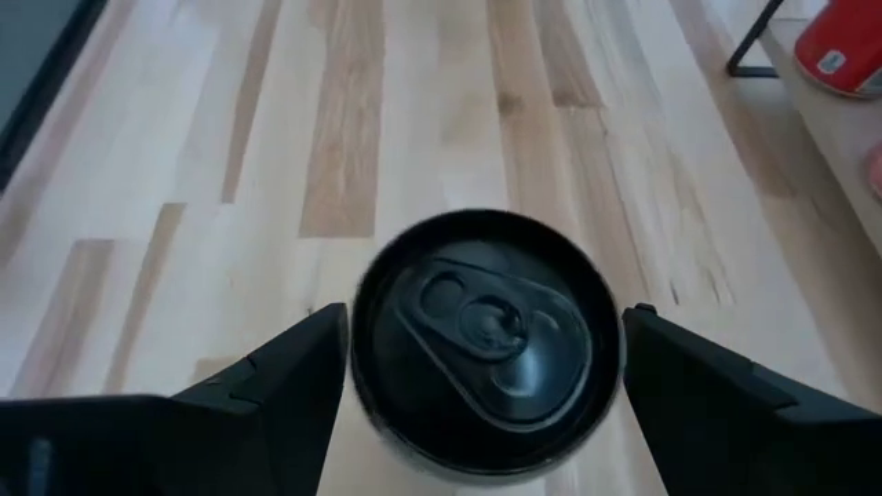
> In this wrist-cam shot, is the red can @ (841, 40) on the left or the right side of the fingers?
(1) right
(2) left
1
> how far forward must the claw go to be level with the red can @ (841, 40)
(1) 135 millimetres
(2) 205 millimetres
2
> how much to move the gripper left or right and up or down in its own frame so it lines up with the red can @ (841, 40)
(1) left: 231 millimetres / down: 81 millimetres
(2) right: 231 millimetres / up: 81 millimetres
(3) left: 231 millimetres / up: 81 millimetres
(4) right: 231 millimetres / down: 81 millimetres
2
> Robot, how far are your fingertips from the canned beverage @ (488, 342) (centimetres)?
0.9 centimetres
